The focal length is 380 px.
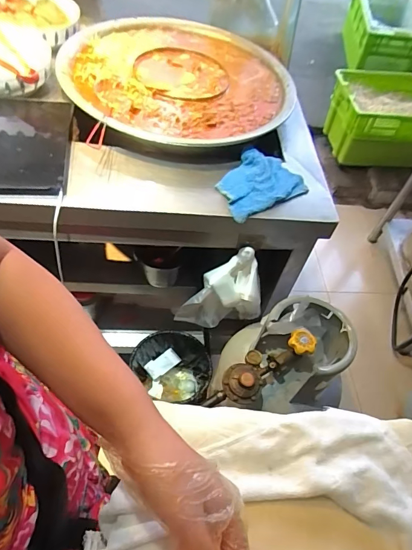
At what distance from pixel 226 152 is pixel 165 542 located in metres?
0.783

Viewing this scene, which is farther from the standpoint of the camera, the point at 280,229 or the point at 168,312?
the point at 168,312

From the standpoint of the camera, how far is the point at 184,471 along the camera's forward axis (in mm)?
251

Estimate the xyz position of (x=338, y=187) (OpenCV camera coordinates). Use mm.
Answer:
(742, -477, 2215)

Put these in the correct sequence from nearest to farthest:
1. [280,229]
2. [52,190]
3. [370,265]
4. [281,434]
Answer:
[281,434], [52,190], [280,229], [370,265]

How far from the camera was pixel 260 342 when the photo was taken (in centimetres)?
91.0

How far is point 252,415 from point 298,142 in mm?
791

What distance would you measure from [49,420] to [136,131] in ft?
2.142

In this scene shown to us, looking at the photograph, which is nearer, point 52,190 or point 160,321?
point 52,190

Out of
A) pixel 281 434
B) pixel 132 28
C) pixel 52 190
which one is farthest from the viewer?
pixel 132 28

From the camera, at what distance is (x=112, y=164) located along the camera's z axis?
86.4 cm

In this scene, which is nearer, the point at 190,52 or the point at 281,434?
the point at 281,434

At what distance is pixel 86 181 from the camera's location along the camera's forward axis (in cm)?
83.1

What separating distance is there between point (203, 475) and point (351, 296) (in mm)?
1737

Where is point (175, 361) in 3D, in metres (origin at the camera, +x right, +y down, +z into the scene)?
(-0.102, 0.292, 1.247)

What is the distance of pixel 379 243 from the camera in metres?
2.006

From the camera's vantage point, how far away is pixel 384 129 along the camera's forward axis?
212.2cm

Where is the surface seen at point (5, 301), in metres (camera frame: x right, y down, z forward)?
(-0.169, 0.024, 0.319)

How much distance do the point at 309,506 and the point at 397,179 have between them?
2142mm

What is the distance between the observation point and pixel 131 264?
3.653 ft

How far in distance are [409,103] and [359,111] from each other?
302mm

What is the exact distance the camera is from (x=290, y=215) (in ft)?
2.730

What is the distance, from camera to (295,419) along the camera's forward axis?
1.380 feet
